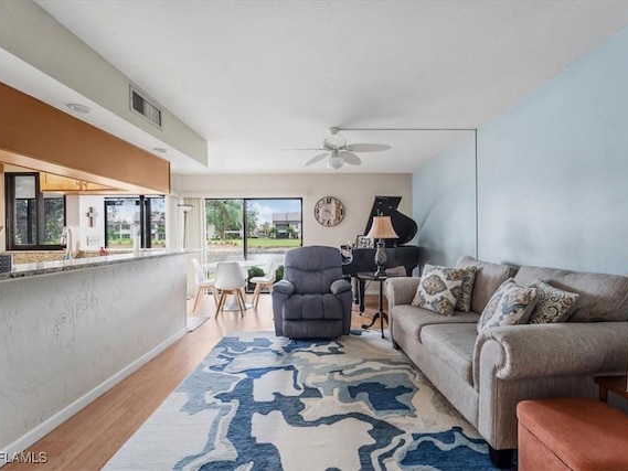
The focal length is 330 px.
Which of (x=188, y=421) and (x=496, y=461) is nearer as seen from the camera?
(x=496, y=461)

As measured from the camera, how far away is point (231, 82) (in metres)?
2.65

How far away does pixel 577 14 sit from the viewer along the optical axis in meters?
1.80

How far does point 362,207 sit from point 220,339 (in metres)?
3.70

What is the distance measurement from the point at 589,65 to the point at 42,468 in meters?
4.06

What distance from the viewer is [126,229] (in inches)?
225

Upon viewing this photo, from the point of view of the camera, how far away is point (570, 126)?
2.35 meters

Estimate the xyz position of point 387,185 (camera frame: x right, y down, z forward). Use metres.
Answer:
(1.45, -0.97, 6.41)

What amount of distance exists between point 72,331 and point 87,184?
2.44 m

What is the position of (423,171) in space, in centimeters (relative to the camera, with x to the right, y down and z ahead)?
(193, -113, 576)

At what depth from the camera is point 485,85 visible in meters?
2.68

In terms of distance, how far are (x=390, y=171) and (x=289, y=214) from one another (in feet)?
6.96

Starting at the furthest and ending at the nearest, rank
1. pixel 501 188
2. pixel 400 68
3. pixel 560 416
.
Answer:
pixel 501 188 → pixel 400 68 → pixel 560 416

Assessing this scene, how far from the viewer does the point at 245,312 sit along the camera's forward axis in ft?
16.6

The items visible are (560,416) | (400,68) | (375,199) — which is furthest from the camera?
(375,199)

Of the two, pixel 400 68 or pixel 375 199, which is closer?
pixel 400 68

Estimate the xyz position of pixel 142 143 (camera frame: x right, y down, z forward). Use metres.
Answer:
(-1.68, -0.90, 3.32)

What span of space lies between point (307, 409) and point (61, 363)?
1.65m

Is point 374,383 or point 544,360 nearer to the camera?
point 544,360

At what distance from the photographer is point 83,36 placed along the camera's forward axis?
2067 millimetres

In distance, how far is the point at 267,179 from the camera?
6.43 metres

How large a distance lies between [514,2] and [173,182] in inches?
233

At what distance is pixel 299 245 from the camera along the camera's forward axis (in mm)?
6575
